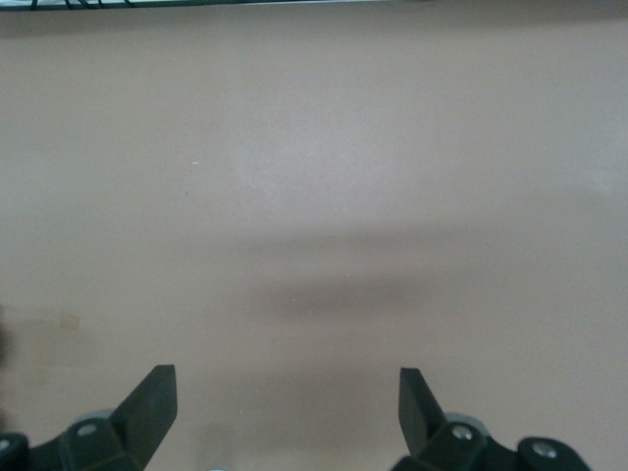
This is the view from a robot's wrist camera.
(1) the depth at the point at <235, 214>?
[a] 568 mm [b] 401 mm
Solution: a
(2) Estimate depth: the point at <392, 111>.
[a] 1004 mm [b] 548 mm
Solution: b
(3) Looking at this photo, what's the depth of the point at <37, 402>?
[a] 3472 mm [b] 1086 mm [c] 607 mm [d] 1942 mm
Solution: c
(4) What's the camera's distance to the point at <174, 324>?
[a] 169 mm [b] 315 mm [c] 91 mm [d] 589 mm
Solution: d
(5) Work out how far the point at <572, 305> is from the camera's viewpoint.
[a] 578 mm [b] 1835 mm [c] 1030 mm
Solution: a
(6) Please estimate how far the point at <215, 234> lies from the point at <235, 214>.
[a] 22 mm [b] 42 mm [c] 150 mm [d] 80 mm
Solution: b
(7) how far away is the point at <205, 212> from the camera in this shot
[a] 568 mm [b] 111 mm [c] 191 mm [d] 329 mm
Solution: a
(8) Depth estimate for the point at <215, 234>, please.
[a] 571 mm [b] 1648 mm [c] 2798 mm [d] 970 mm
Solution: a
